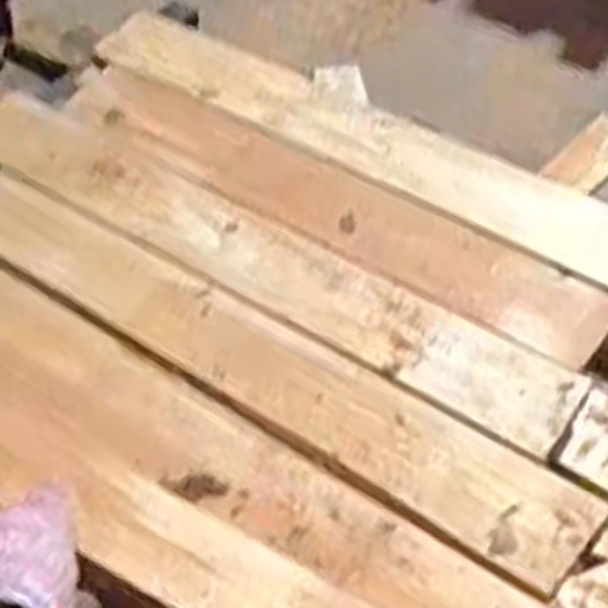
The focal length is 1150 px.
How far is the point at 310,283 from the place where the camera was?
83.0cm

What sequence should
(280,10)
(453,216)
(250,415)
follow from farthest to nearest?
(280,10) → (453,216) → (250,415)

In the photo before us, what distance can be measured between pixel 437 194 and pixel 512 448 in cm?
23.3

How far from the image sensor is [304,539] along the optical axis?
0.70 meters

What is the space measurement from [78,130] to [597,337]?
0.45 meters

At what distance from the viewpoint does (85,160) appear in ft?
3.02

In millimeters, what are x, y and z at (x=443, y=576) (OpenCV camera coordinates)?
(81, 158, 673)

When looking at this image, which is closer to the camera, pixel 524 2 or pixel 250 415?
pixel 250 415

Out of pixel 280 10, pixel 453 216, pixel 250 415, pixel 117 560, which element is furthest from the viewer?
pixel 280 10

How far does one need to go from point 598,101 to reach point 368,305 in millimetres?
1579

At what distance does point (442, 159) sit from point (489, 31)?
1422 millimetres

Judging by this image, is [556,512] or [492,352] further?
[492,352]

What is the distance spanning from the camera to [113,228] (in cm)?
86.4

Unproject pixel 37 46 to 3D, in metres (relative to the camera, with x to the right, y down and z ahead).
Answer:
(-0.505, -0.489, 2.156)

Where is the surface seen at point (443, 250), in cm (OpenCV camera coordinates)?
(10.3, -4.0, 84.6)

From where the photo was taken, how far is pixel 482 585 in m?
0.67

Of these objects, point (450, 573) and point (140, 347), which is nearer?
point (450, 573)

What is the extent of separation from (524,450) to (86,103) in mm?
486

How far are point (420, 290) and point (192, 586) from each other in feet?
0.94

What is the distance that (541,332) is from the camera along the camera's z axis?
781 mm

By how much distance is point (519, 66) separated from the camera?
7.389ft

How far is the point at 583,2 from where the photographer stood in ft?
7.18

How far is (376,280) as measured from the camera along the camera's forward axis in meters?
0.82
